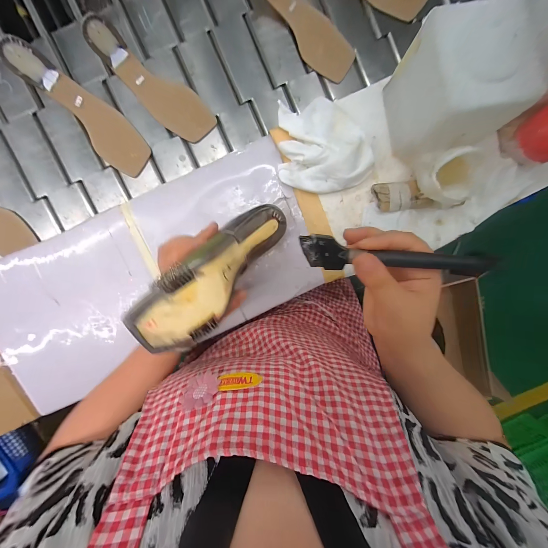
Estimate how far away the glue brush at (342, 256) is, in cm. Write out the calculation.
Edge pixels: (300, 246), (488, 271)
Actual size across the view ≈ 15.9 cm
Size in pixels = sqrt((488 - 300)^2 + (271 - 246)^2) = 190 px
Focal length ≈ 240 px
Depth = focal length * actual size / size in pixels = 240 * 15.9 / 190 = 20.1 cm
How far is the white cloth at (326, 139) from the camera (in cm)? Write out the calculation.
Edge pixels: (324, 97), (324, 194)
Actual size across the view ≈ 13.8 cm
Size in pixels = 194 - 97 = 97 px
Depth = focal length * actual size / size in pixels = 240 * 13.8 / 97 = 34.1 cm
